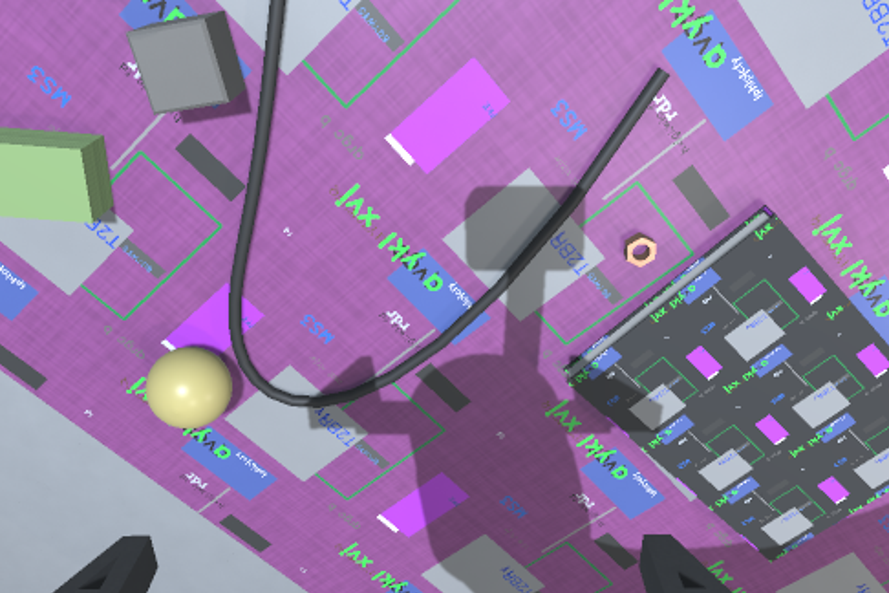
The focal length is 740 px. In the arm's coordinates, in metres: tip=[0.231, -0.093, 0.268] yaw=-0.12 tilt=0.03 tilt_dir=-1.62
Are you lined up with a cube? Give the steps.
Cube: pixel (187, 63)
Where the gripper would land: (427, 168)
Gap right in the image ≈ -0.088 m
Gap up in the image ≈ 0.050 m
Image right, in the arm's axes = (cos(yaw), sin(yaw)) = (cos(-0.12), sin(-0.12)) = (0.993, -0.120)
Image up, in the arm's axes = (-sin(yaw), cos(yaw)) = (0.120, 0.993)
Move = gap right * image right + gap up * image up = -0.088 * (0.993, -0.120) + 0.050 * (0.120, 0.993) = (-0.081, 0.060) m
Target = tip + move = (0.231, -0.093) + (-0.081, 0.060) = (0.150, -0.033) m
Length of the move = sqrt((-0.081)^2 + 0.060^2) = 0.101 m
Lined up (within 0.02 m)? 0.101 >= 0.02, so no
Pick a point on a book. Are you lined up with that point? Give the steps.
Book: pixel (765, 390)
Where the gripper would land: (427, 168)
Gap right in the image ≈ 0.166 m
Gap up in the image ≈ -0.111 m
Image right, in the arm's axes = (cos(yaw), sin(yaw)) = (cos(-0.12), sin(-0.12)) = (0.993, -0.120)
Image up, in the arm's axes = (-sin(yaw), cos(yaw)) = (0.120, 0.993)
Move = gap right * image right + gap up * image up = 0.166 * (0.993, -0.120) + (-0.111) * (0.120, 0.993) = (0.152, -0.130) m
Target = tip + move = (0.231, -0.093) + (0.152, -0.130) = (0.383, -0.223) m
Length of the move = sqrt(0.152^2 + (-0.130)^2) = 0.200 m
Lined up (within 0.02 m)? 0.200 >= 0.02, so no
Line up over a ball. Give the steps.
Ball: pixel (189, 387)
Where the gripper would land: (427, 168)
Gap right in the image ≈ -0.111 m
Gap up in the image ≈ -0.091 m
Image right, in the arm's axes = (cos(yaw), sin(yaw)) = (cos(-0.12), sin(-0.12)) = (0.993, -0.120)
Image up, in the arm's axes = (-sin(yaw), cos(yaw)) = (0.120, 0.993)
Move = gap right * image right + gap up * image up = -0.111 * (0.993, -0.120) + (-0.091) * (0.120, 0.993) = (-0.121, -0.077) m
Target = tip + move = (0.231, -0.093) + (-0.121, -0.077) = (0.110, -0.170) m
Length of the move = sqrt((-0.121)^2 + (-0.077)^2) = 0.143 m
Lined up to begin with (within 0.02 m)? 0.143 >= 0.02, so no
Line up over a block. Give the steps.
Block: pixel (28, 172)
Where the gripper would land: (427, 168)
Gap right in the image ≈ -0.164 m
Gap up in the image ≈ 0.006 m
Image right, in the arm's axes = (cos(yaw), sin(yaw)) = (cos(-0.12), sin(-0.12)) = (0.993, -0.120)
Image up, in the arm's axes = (-sin(yaw), cos(yaw)) = (0.120, 0.993)
Move = gap right * image right + gap up * image up = -0.164 * (0.993, -0.120) + 0.006 * (0.120, 0.993) = (-0.162, 0.026) m
Target = tip + move = (0.231, -0.093) + (-0.162, 0.026) = (0.069, -0.067) m
Length of the move = sqrt((-0.162)^2 + 0.026^2) = 0.164 m
Lined up to begin with (within 0.02 m)? 0.164 >= 0.02, so no
